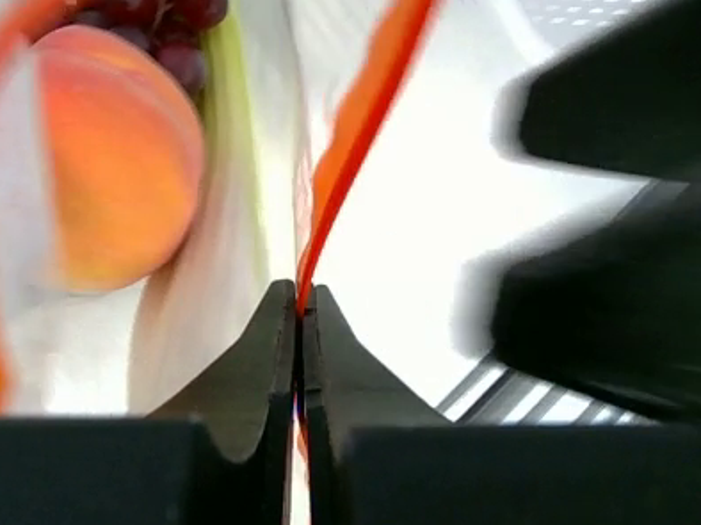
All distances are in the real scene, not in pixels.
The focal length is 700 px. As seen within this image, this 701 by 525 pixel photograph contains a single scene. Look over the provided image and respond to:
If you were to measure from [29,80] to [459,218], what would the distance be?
0.842ft

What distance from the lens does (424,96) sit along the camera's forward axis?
1.212 feet

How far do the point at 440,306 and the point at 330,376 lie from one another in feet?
1.00

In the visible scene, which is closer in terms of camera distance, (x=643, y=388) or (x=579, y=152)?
(x=643, y=388)

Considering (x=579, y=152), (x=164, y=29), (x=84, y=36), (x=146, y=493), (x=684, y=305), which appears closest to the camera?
(x=146, y=493)

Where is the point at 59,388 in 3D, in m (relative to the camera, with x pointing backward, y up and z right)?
(-0.322, -0.059, -0.136)

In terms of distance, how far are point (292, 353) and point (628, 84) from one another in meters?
0.07

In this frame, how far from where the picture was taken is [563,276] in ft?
0.23

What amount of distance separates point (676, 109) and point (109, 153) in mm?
153

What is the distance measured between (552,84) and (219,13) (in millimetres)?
192

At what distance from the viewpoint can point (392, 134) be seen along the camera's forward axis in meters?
0.37

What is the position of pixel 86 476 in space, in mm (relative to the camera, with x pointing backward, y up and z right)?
(-32, -10, -12)

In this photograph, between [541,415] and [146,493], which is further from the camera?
[541,415]

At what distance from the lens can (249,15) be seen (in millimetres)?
326

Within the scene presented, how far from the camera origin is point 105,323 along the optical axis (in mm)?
322

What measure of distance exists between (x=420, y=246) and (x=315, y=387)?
0.29 meters

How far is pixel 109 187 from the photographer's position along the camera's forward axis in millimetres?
202

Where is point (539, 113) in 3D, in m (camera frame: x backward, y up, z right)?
(-0.118, 0.026, 0.032)

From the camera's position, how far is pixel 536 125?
0.12 m

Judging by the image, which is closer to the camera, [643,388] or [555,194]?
[643,388]

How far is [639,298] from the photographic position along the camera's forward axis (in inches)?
2.69

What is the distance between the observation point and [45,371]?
316 mm

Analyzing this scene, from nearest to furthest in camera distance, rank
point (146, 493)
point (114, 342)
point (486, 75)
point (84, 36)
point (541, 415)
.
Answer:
1. point (146, 493)
2. point (84, 36)
3. point (114, 342)
4. point (486, 75)
5. point (541, 415)
